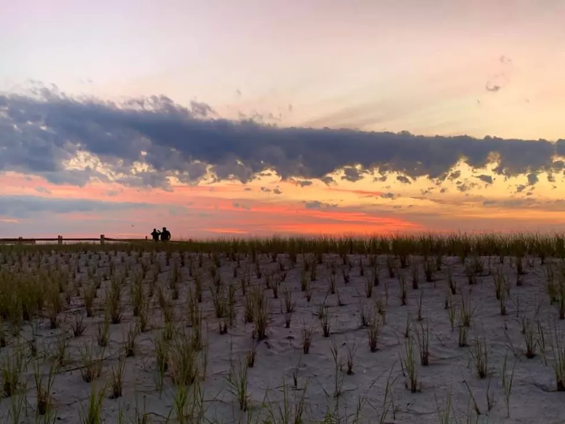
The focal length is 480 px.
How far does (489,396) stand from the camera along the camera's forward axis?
4.57 m

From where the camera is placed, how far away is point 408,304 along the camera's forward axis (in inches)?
292

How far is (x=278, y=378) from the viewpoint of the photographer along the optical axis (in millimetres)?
5223

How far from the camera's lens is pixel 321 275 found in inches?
385

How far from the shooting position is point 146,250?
1769 centimetres

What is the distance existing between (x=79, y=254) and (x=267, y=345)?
518 inches

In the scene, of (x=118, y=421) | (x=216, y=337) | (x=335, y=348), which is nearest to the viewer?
(x=118, y=421)

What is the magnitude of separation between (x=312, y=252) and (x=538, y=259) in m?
5.04

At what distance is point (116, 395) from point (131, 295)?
4.03 metres

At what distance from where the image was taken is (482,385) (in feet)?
15.7

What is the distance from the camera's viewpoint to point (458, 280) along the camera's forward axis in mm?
8508

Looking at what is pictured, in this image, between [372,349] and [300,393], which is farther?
[372,349]

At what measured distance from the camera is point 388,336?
6.15 meters

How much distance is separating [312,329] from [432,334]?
153cm

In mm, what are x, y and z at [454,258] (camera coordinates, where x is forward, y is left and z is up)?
(10195, -3624, -971)

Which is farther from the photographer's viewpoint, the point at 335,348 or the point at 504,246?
the point at 504,246

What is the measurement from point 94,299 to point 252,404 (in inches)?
222

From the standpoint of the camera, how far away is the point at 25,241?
103ft

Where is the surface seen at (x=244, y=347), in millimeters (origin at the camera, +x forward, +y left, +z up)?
(6082, 482, -1702)

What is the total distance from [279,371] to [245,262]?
22.5 ft

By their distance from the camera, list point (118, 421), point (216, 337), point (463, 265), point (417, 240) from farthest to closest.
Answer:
point (417, 240)
point (463, 265)
point (216, 337)
point (118, 421)

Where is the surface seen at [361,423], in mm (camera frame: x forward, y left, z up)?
(4277, -700, -1864)

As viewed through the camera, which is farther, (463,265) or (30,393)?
(463,265)
